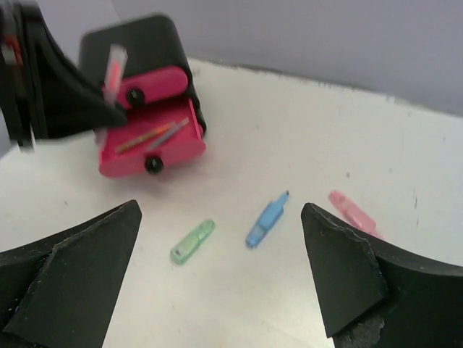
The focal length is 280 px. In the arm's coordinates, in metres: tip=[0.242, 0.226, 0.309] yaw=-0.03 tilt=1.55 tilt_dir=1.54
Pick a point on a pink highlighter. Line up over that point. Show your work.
Pink highlighter: pixel (357, 217)
Where the gripper would land: (258, 325)
Error right in the image ≈ 0.163 m
Error up in the image ≈ 0.146 m
Image right, in the arm's axes = (cos(yaw), sin(yaw)) = (cos(-0.03), sin(-0.03)) = (1.000, -0.030)
Image up, in the arm's axes = (-sin(yaw), cos(yaw)) = (0.030, 1.000)
Move = error right * image right + error up * image up = 0.163 * (1.000, -0.030) + 0.146 * (0.030, 1.000) = (0.167, 0.141) m
New position = tip + move = (0.242, 0.226) + (0.167, 0.141) = (0.409, 0.367) m
Distance to move = sqrt(0.167^2 + 0.141^2) = 0.219 m
Lined up already (within 0.02 m)? 0.219 >= 0.02, so no
